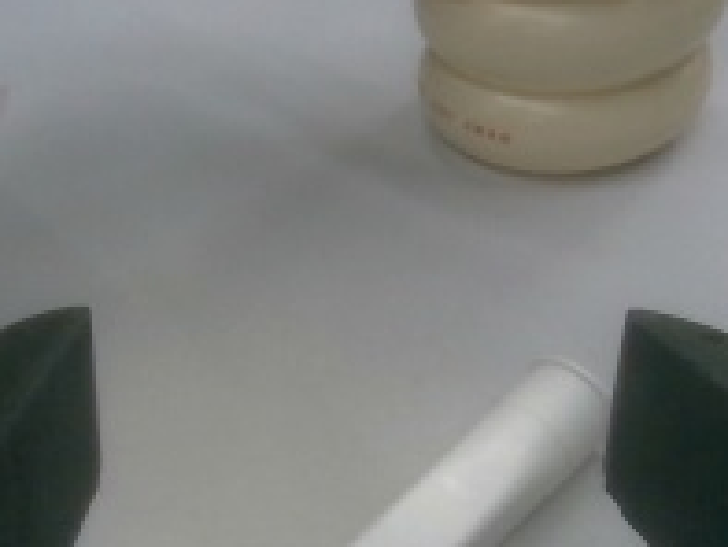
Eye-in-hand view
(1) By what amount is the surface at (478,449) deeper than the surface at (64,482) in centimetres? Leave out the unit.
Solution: 10.4
